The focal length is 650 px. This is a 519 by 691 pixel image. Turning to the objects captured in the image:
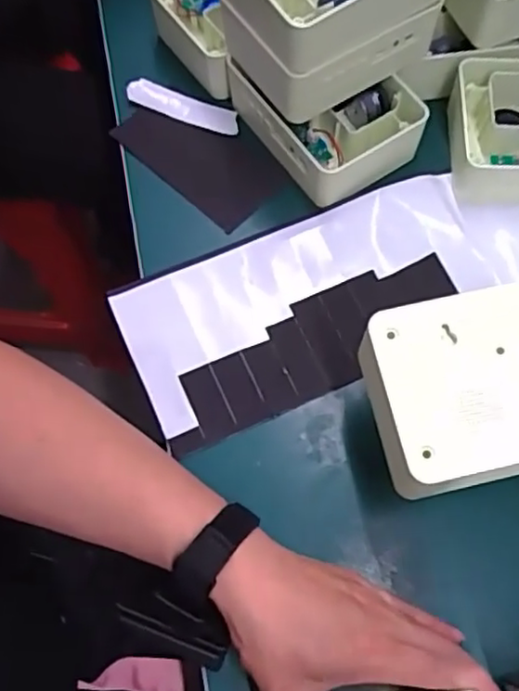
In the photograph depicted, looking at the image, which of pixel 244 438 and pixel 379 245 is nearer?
pixel 244 438

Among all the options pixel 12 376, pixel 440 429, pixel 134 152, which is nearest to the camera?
pixel 440 429

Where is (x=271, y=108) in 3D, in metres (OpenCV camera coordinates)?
(0.011, -0.180, 0.506)

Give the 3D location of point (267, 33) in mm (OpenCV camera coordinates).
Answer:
(7, -208, 445)

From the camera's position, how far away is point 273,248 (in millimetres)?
508

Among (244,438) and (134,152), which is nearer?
(244,438)

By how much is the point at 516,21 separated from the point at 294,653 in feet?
1.604

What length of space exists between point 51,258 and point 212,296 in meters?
0.554

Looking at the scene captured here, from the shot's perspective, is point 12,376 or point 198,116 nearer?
point 12,376

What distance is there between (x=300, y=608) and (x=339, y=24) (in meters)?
0.363

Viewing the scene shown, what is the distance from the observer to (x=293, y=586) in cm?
35.8

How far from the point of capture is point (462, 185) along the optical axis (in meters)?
0.504

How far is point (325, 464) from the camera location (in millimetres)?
447

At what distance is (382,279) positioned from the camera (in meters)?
0.501

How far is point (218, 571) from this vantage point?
0.355 m

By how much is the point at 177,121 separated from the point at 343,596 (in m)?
0.403

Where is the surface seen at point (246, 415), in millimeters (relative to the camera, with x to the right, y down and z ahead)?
(-8, 51, 460)

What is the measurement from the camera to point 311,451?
0.451 metres

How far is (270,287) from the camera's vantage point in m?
0.494

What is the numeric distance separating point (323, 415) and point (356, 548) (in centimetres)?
9.5

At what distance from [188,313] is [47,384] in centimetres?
12.6

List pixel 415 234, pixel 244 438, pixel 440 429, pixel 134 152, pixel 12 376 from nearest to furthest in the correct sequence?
pixel 440 429, pixel 12 376, pixel 244 438, pixel 415 234, pixel 134 152

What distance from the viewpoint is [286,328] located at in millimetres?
490
